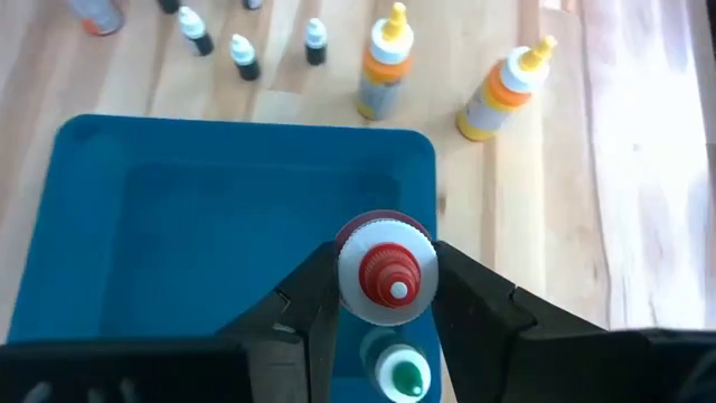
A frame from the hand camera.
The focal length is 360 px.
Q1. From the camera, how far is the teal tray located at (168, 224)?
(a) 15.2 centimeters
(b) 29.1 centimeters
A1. (b)

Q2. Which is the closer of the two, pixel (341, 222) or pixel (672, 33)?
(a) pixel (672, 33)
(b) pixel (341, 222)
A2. (b)

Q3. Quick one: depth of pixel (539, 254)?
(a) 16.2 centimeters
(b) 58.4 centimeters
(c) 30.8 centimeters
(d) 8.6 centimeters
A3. (c)

